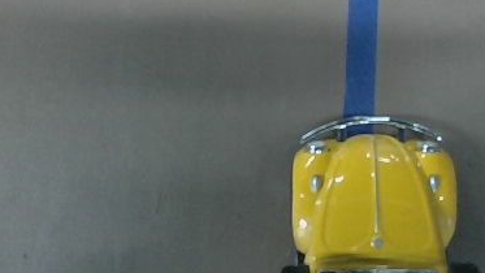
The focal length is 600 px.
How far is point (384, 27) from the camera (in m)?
0.202
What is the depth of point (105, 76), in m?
0.197
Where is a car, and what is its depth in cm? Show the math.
Position in the image: (375, 186)
Edges: (299, 259), (446, 258)
Apparent size = sqrt((446 - 299)^2 + (259 - 258)^2) = 147 px
Real size ≈ 3.6 cm
Depth = focal length * real size / apparent size = 600 * 3.6 / 147 = 14.7 cm
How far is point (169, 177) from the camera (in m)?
0.191
